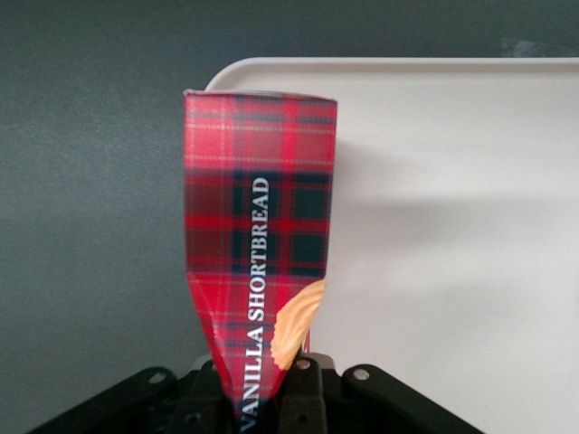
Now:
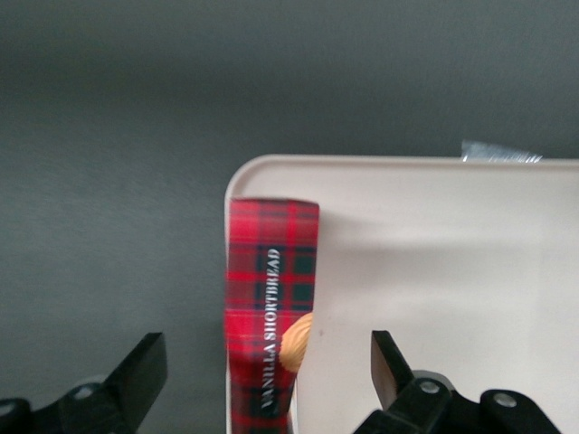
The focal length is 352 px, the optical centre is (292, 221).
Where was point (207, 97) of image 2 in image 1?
out of view
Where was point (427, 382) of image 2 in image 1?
on the gripper
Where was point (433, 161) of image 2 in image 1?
[468, 63]
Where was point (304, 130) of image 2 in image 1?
[298, 26]
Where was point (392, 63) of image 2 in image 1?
out of view
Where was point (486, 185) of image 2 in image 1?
[534, 96]
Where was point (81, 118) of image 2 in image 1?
out of view
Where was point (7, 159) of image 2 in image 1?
out of view
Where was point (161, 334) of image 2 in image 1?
on the gripper
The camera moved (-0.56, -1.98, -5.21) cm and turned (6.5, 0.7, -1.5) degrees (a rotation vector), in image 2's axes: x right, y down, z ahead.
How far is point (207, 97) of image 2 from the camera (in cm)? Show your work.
Same point in image 1: out of view, so can't triangulate
Depth by eye ≈ 25.7 cm
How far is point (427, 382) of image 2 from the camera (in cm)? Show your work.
Same point in image 1: it moves with the camera, so can't triangulate
Depth by eye ≈ 10.4 cm
